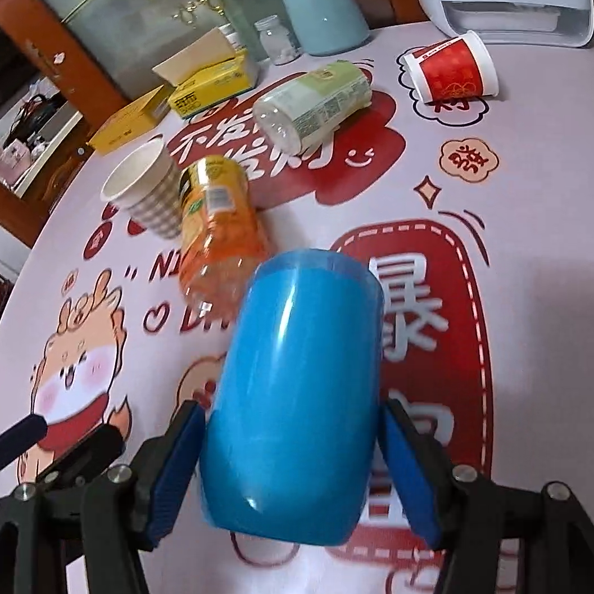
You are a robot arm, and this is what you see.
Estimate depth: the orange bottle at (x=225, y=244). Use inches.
7.5
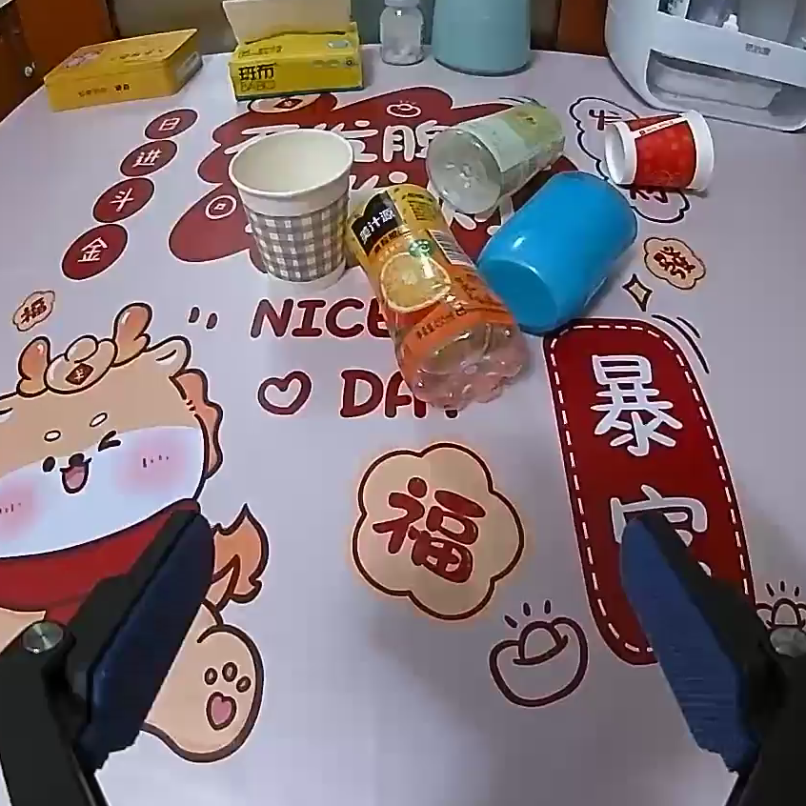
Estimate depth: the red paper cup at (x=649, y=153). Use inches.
16.4
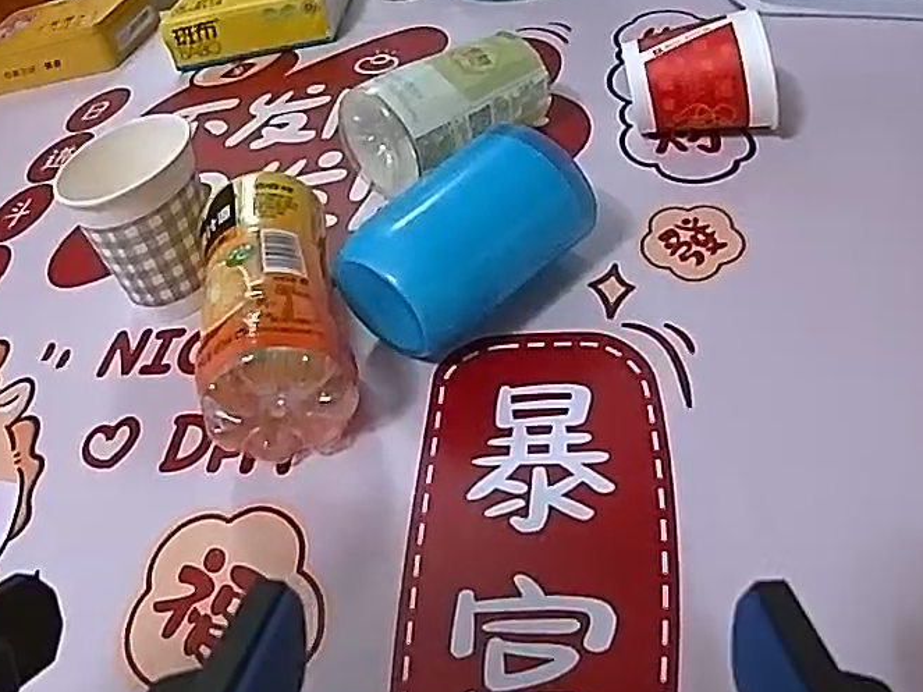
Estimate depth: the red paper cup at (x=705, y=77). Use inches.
16.6
